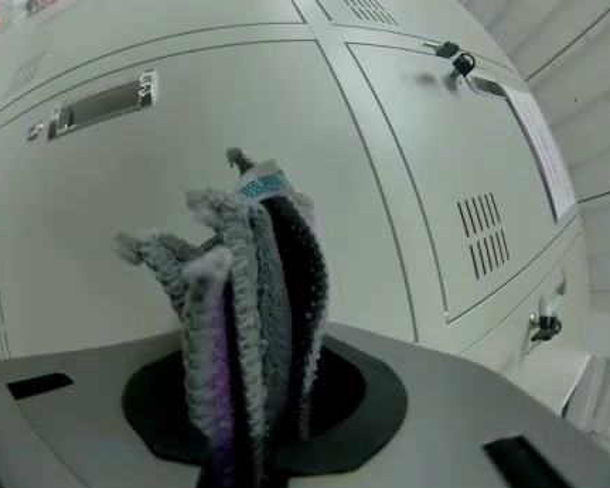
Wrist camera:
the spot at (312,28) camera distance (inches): 6
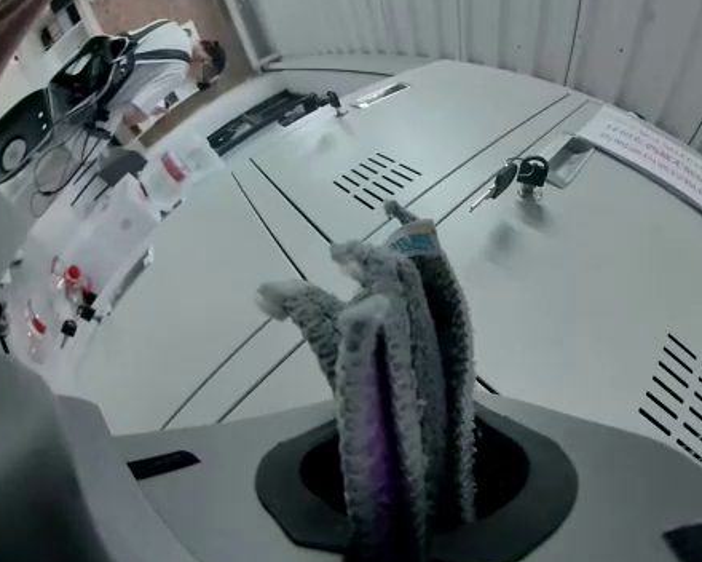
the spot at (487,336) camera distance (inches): 5
